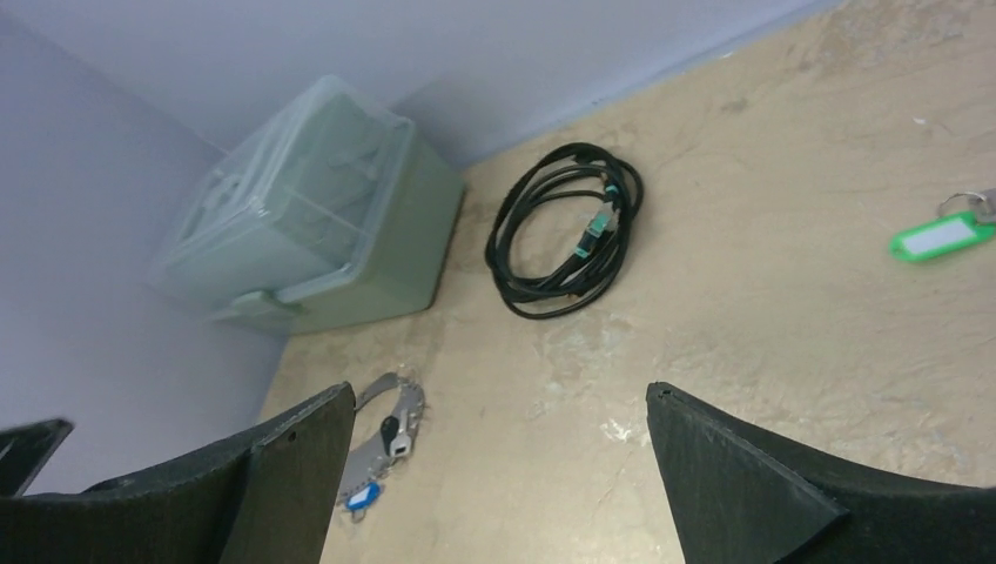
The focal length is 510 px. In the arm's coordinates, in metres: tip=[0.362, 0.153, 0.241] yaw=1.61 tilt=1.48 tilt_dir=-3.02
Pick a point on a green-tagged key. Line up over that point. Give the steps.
Green-tagged key: pixel (953, 232)
Where the gripper would land: (765, 515)
Error right in the picture ≈ 0.142 m
Error up in the picture ≈ 0.125 m
Picture right, in the arm's axes = (cos(yaw), sin(yaw)) = (cos(1.61), sin(1.61)) = (-0.039, 0.999)
Picture up, in the arm's axes = (-sin(yaw), cos(yaw)) = (-0.999, -0.039)
Move = error right × picture right + error up × picture up = 0.142 × (-0.039, 0.999) + 0.125 × (-0.999, -0.039) = (-0.130, 0.137) m
New position = tip + move = (0.362, 0.153) + (-0.130, 0.137) = (0.232, 0.290) m
Length of the move = √((-0.130)² + 0.137²) = 0.189 m
Already lined up (within 0.02 m)? 0.189 ≥ 0.02, so no
